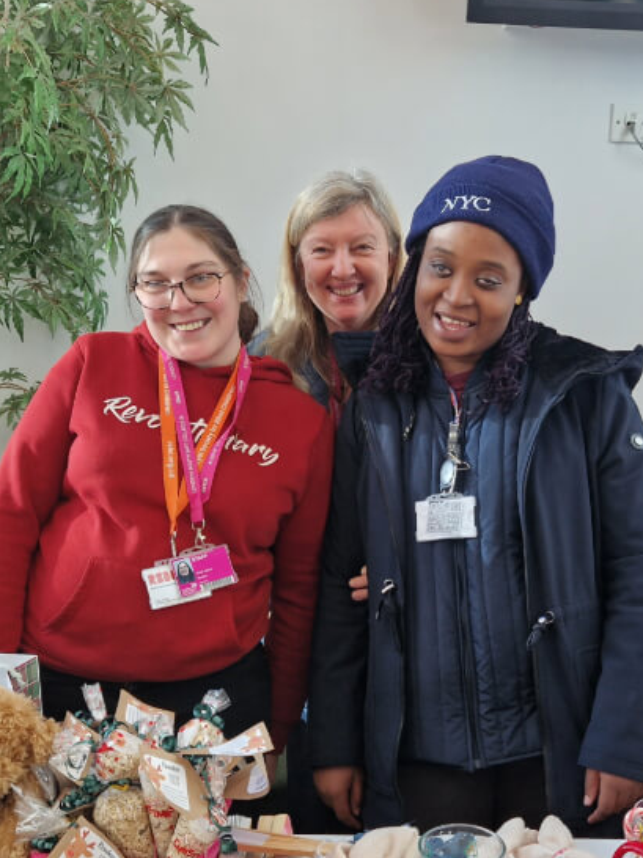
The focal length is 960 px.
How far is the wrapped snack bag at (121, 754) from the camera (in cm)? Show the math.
Edge pixels: (119, 724), (119, 783)
Actual span ≈ 7.6 cm
Apparent span = 783 - 724 = 59 px
Depth = focal length × actual span / apparent span = 960 × 7.6 / 59 = 123.7 cm
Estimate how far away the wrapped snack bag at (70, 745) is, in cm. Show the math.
Edge pixels: (76, 716), (61, 782)
Actual span ≈ 9.0 cm
Apparent span = √((76 - 61)² + (782 - 716)²) = 68 px
Depth = focal length × actual span / apparent span = 960 × 9.0 / 68 = 127.1 cm
